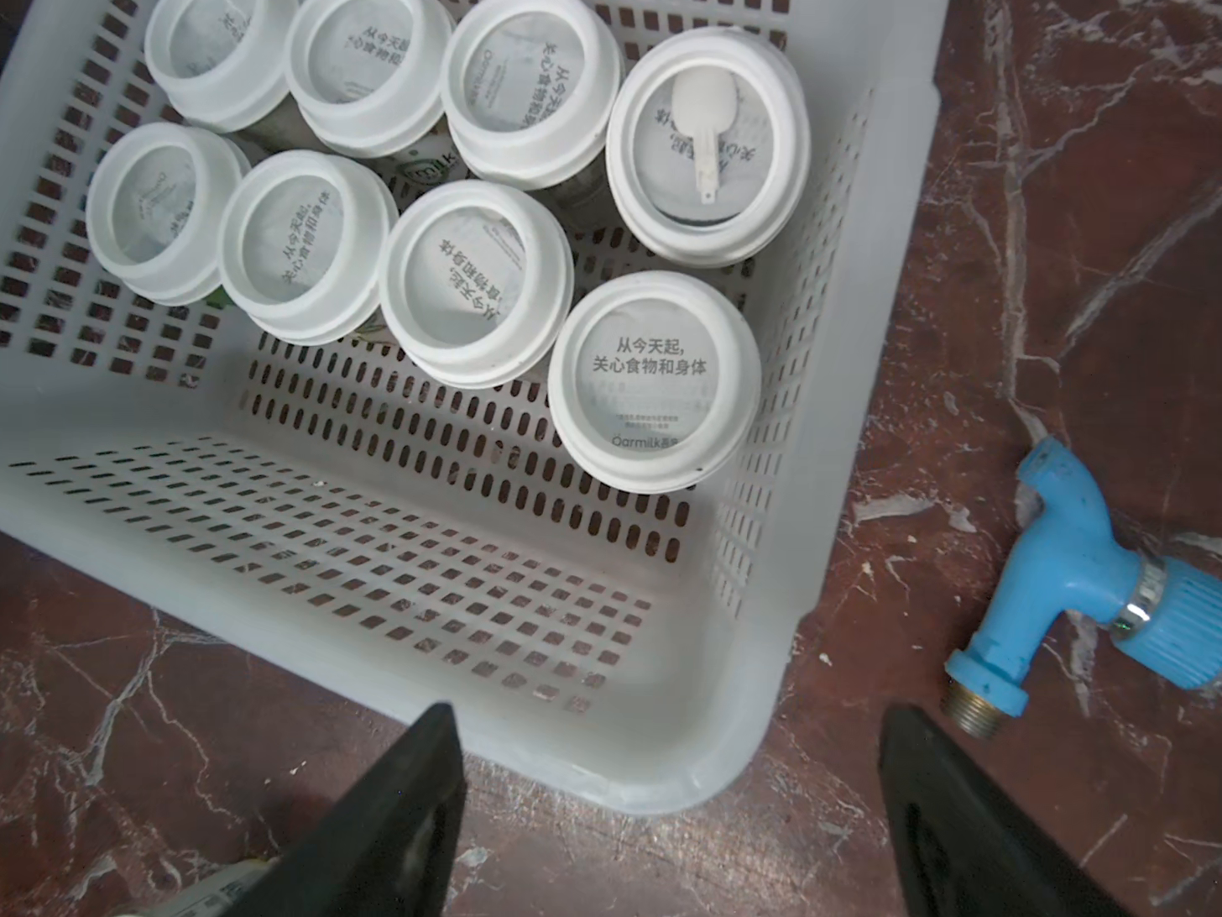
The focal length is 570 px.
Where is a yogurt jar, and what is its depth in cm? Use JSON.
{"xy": [655, 384], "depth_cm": 19.6}
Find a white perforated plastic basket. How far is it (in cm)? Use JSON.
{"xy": [369, 520], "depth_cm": 25.4}
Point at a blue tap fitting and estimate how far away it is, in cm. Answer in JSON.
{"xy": [1180, 618], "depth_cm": 19.1}
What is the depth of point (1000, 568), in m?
0.235
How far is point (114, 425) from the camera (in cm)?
26.5
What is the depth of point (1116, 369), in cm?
23.8
